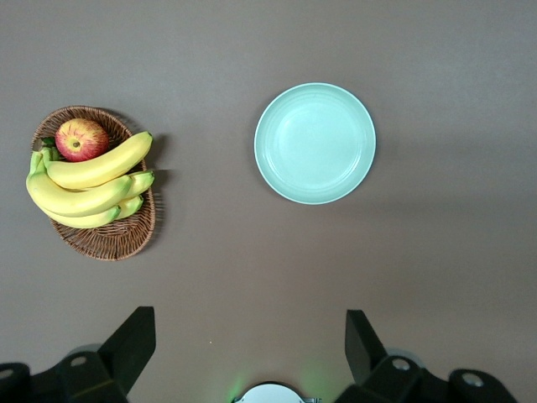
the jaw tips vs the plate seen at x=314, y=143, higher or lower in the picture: lower
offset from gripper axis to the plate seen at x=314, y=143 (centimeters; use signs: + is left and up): [-8.3, +13.3]
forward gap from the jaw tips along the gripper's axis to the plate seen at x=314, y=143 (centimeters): 40.4
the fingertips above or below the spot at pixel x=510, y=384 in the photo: above
